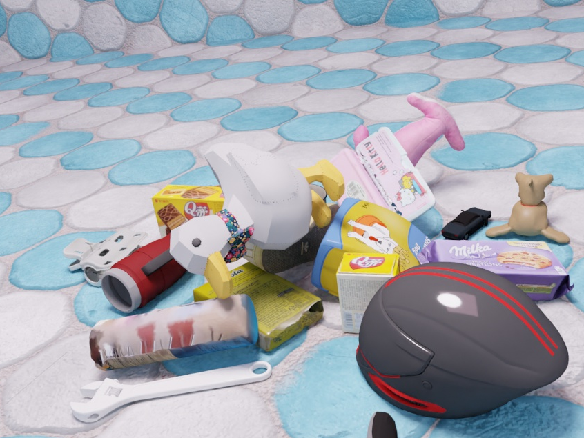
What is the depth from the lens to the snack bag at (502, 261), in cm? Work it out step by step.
Edges: (431, 241), (572, 288)
Actual span across the view ≈ 21.9 cm
Apparent span = √((572 − 431)² + (288 − 241)²) = 149 px
Focal length ≈ 630 px
Distance = focal length × actual span / apparent span = 630 × 21.9 / 149 = 92.6 cm
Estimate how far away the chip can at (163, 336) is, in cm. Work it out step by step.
Edges: (89, 349), (256, 317)
Actual span across the view ≈ 23.8 cm
Apparent span = √((256 − 89)² + (349 − 317)²) = 170 px
Distance = focal length × actual span / apparent span = 630 × 23.8 / 170 = 88.2 cm
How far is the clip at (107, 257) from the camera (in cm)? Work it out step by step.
Edges: (90, 284), (143, 232)
Actual span across the view ≈ 13.8 cm
Apparent span = √((143 − 90)² + (284 − 232)²) = 74 px
Distance = focal length × actual span / apparent span = 630 × 13.8 / 74 = 117.5 cm
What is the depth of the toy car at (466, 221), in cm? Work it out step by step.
Edges: (445, 238), (485, 210)
Actual span across the view ≈ 8.7 cm
Apparent span = √((485 − 445)² + (238 − 210)²) = 49 px
Distance = focal length × actual span / apparent span = 630 × 8.7 / 49 = 111.9 cm
